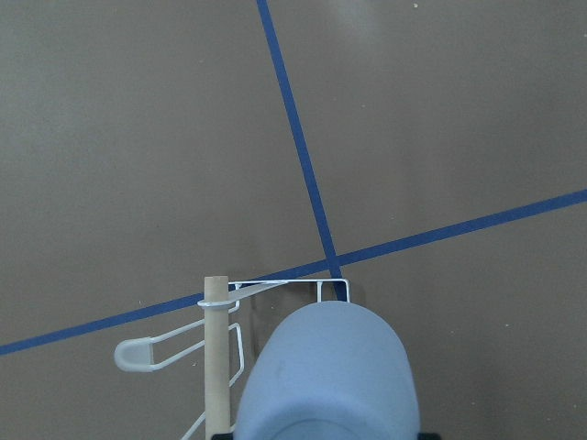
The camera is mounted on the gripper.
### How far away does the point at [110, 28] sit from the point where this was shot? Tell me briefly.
Roughly 46.1 cm.

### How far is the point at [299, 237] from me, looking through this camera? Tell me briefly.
It's 40.7 cm away.

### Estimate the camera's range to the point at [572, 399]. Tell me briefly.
Close to 35.2 cm.

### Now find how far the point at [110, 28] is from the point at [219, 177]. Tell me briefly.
Somewhere around 21.0 cm.

